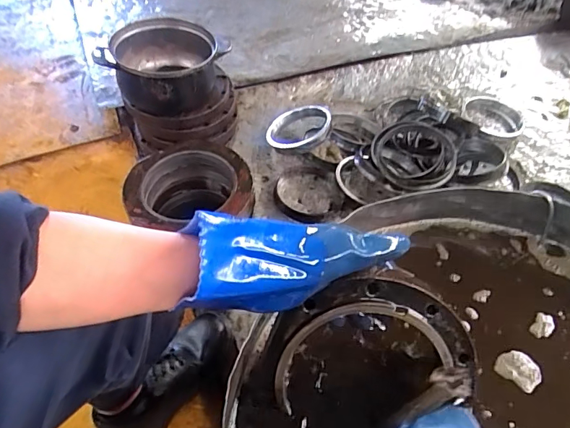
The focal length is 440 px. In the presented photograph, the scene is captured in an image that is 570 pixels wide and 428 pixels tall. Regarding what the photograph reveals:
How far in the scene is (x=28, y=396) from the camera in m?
0.380

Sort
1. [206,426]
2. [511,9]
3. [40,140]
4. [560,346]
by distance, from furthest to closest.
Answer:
[511,9]
[40,140]
[206,426]
[560,346]

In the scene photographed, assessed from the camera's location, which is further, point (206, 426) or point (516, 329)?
point (206, 426)

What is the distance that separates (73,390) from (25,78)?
1258 mm

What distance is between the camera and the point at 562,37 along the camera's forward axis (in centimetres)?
146.1

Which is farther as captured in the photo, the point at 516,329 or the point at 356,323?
the point at 516,329

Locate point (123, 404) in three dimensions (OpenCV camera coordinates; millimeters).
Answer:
(-227, 266, 647)

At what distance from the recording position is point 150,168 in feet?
2.605

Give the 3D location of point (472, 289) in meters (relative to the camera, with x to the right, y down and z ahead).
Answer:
(0.234, 0.092, 0.552)

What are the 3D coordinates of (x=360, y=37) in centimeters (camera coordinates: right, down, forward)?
(27.2, -63.5, 151.9)

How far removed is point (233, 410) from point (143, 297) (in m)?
0.176

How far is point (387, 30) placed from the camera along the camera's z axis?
1.543 m

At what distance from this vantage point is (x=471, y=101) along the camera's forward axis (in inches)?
48.23

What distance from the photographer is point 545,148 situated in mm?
1153

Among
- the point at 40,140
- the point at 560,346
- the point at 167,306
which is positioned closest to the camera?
the point at 167,306

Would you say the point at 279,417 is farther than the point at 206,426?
No

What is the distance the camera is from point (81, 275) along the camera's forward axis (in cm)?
33.9

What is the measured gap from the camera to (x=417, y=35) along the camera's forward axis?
4.843ft

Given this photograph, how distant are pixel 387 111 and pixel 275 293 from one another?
3.032ft

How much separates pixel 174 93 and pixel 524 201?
694 mm

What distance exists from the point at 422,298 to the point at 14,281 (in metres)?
0.345

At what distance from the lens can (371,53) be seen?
56.09 inches

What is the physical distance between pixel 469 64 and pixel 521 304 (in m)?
1.040
